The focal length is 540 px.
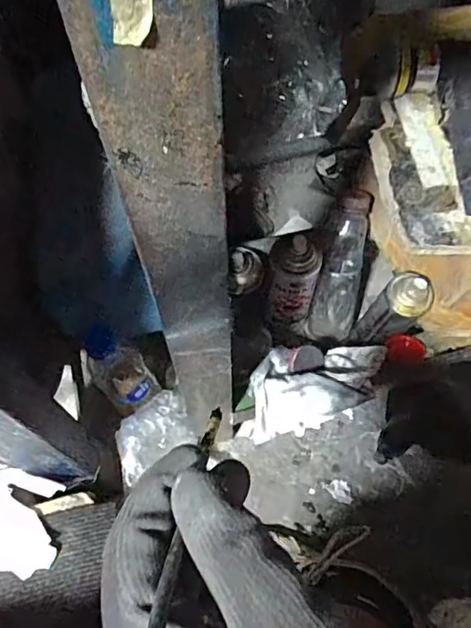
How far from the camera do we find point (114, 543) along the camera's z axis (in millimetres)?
173

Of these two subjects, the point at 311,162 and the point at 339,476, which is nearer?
the point at 339,476

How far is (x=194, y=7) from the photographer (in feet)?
0.553

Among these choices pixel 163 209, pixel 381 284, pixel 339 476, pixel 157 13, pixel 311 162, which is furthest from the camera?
pixel 311 162

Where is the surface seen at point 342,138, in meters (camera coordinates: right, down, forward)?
(0.164, -0.268, 0.828)

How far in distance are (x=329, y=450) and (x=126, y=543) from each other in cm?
57.3

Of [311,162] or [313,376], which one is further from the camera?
[311,162]

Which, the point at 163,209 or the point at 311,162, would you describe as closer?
the point at 163,209

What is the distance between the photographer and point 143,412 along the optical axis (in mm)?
609

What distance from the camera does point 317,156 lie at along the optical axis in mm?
883

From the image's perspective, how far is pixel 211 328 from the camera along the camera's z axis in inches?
15.10

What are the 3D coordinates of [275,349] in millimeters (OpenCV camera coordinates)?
(46, 42, 619)

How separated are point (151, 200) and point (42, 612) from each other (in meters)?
0.410

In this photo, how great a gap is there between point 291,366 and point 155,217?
0.388 metres

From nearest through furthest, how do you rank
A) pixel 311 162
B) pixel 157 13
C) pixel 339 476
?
pixel 157 13 → pixel 339 476 → pixel 311 162

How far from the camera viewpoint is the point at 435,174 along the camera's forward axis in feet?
1.534

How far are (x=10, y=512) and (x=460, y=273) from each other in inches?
19.90

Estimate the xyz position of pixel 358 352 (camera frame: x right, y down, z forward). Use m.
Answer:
(0.145, 0.046, 0.633)

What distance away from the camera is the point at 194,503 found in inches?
7.00

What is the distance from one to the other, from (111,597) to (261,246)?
0.572 m

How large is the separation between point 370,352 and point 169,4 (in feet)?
1.687

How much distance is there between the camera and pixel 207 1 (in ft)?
0.551

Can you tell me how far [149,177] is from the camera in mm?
231
